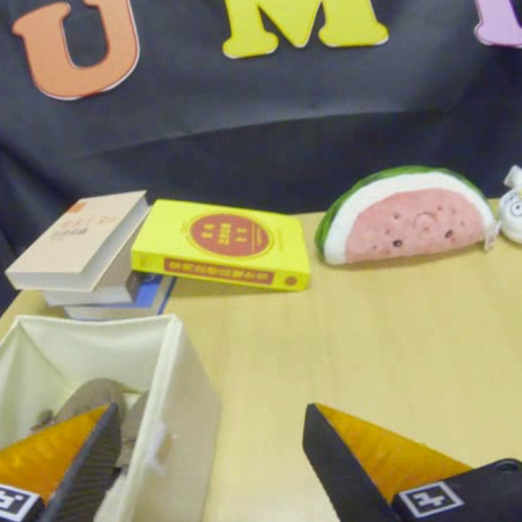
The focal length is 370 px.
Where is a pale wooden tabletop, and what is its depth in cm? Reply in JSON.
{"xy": [467, 348], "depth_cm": 38.8}
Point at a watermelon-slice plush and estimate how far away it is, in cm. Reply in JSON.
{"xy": [407, 217], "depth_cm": 51.8}
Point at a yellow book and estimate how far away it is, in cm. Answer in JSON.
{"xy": [222, 245], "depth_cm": 58.4}
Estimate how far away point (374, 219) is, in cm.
53.3
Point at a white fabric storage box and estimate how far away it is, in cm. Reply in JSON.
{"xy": [178, 431], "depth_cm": 26.5}
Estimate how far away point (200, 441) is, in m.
0.313
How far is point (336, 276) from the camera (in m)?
0.577
